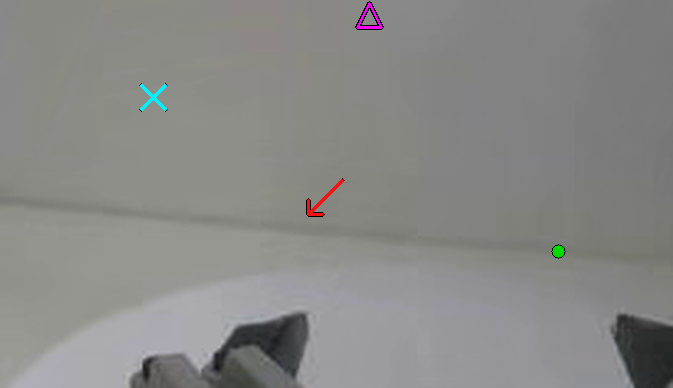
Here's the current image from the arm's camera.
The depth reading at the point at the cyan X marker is 62 cm.
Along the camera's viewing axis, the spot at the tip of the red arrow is 63 cm out.
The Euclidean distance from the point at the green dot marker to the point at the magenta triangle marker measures 23 cm.
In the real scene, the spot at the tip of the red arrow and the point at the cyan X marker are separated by 15 cm, point to point.
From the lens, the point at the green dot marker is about 61 cm away.
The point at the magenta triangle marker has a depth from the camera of 58 cm.
